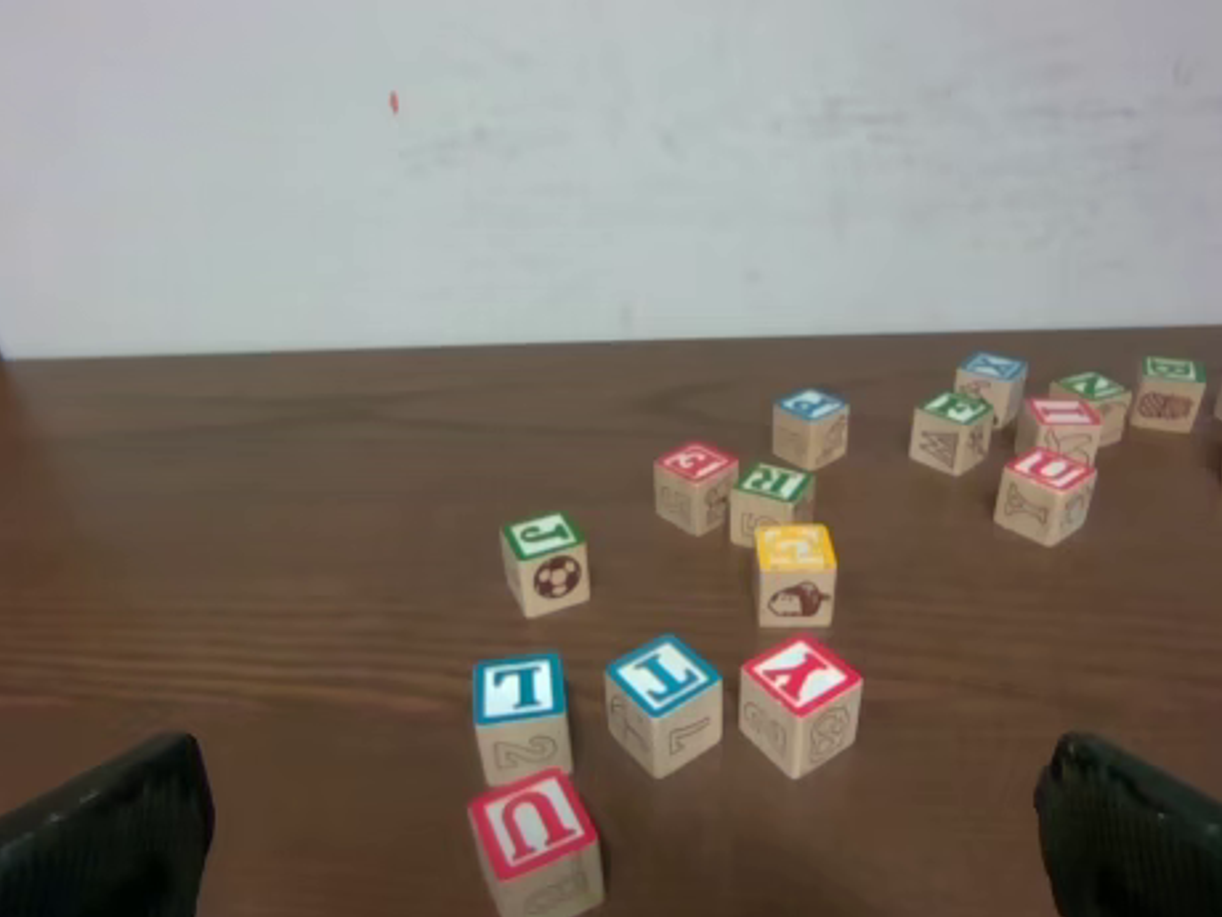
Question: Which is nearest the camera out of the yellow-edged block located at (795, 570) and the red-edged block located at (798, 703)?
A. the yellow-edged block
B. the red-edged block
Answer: B

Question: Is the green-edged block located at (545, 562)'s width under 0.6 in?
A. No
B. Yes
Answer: A

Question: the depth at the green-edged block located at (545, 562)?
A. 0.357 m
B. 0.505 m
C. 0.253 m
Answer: A

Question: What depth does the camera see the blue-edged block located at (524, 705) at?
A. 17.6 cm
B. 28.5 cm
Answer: B

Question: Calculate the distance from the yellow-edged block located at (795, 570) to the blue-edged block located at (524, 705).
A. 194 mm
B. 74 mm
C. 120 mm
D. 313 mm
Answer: C

